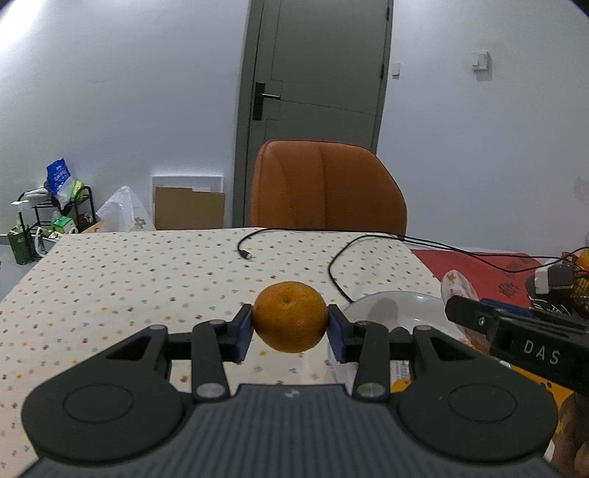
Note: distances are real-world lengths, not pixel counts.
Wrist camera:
### need distance the spot at pixel (285,93) to the spot at pixel (175,346)
1610 millimetres

### What depth would a depth sensor at the camera report for the spot at pixel (251,40)?
1225 millimetres

### At what distance from the camera does the spot at pixel (210,267) appear?
384 millimetres

### What's the range from the camera to the spot at pixel (510,217)?
697 millimetres

### For the spot at pixel (317,188) and the spot at pixel (175,346), whose distance to the camera is larger?
the spot at pixel (317,188)

